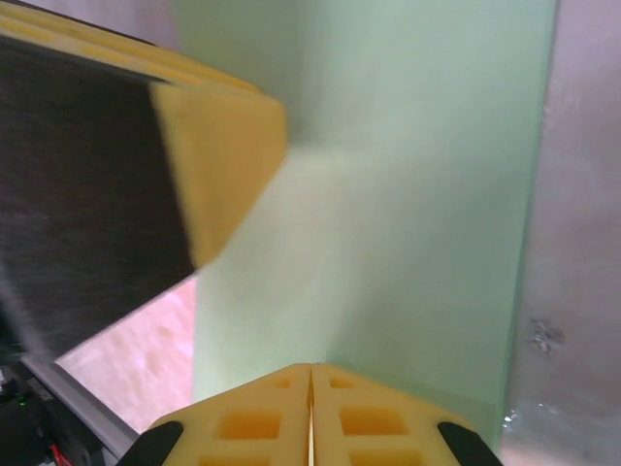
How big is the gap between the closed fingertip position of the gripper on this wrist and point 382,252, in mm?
36

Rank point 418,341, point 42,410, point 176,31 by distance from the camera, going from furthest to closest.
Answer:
point 42,410, point 176,31, point 418,341

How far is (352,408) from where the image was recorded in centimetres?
7.0

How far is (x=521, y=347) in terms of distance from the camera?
0.081m

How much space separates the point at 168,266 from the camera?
0.066 m

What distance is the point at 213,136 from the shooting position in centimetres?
6.5

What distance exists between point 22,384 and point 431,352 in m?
0.392

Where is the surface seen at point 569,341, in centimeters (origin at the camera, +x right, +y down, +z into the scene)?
(5.1, 2.1, 7.5)

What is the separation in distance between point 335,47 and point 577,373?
86mm

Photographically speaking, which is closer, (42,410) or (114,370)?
(114,370)

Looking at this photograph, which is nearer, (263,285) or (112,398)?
(263,285)

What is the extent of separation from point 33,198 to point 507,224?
0.080 metres

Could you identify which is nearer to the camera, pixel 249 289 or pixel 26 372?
pixel 249 289

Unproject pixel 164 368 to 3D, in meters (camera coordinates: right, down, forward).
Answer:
(-0.071, 0.064, 0.185)

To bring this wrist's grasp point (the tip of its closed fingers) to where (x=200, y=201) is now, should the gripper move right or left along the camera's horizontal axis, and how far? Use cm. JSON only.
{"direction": "left", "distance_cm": 2.0}

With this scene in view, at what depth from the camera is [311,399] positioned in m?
0.073

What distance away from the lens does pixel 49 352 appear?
6.0 centimetres

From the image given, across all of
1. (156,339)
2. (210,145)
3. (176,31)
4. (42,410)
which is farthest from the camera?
(42,410)

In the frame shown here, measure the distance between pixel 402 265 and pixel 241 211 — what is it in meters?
0.041

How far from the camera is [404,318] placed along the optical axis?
0.096 meters

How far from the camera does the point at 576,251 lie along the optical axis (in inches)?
2.76

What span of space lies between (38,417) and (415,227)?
0.384 m

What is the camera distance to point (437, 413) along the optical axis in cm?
6.6

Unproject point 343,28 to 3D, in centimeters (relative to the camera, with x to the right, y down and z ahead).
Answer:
(0.7, -4.7, 8.5)

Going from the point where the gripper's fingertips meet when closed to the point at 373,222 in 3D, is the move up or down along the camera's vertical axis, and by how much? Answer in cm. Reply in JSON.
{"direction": "up", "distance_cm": 3.9}

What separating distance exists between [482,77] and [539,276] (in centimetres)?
4.0

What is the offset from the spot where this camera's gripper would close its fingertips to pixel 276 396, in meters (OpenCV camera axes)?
(-0.007, -0.005, -0.021)
